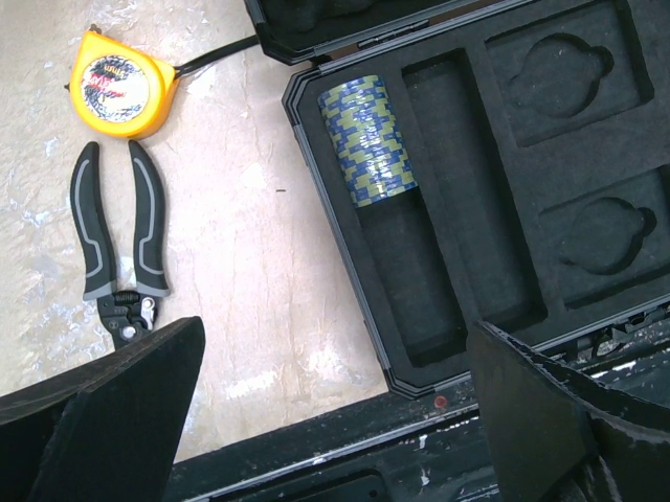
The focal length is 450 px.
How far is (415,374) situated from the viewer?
282mm

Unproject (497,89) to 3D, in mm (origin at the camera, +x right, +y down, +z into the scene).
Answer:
(96, -95, 261)

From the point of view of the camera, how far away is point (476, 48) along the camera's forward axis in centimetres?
25.9

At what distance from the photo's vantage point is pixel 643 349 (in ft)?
1.114

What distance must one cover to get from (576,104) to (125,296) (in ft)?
1.068

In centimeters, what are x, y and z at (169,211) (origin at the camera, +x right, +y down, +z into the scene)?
(-11.3, -2.7, 31.6)

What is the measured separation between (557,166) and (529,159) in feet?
0.061

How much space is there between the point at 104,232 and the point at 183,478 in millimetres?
191

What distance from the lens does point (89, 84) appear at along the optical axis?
0.285m

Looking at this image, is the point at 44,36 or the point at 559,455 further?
the point at 44,36

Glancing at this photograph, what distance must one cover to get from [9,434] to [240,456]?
30.4 centimetres

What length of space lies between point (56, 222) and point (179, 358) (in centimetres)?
24.1

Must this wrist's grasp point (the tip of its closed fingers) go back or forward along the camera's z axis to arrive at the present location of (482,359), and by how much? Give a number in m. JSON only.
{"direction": "back", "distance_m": 0.022}

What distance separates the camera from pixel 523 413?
95 millimetres

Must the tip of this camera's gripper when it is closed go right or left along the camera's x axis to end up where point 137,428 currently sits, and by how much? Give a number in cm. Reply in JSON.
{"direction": "left", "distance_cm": 4.5}

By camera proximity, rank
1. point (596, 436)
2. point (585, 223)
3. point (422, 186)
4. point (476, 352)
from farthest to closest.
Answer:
point (585, 223) → point (422, 186) → point (476, 352) → point (596, 436)

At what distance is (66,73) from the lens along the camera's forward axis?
0.303 m

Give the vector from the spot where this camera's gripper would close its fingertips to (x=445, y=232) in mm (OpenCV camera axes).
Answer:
(67, -36, 123)

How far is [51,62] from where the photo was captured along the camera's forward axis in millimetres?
302

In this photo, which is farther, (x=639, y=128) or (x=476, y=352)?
(x=639, y=128)

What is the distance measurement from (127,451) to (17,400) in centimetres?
2.7

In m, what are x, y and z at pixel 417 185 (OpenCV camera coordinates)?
(0.048, -0.038, 0.262)

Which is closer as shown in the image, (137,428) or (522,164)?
(137,428)

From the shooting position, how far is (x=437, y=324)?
300 millimetres

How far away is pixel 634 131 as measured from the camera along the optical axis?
0.266 m

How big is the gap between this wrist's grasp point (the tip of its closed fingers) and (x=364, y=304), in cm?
12.9

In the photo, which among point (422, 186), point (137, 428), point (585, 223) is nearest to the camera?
point (137, 428)
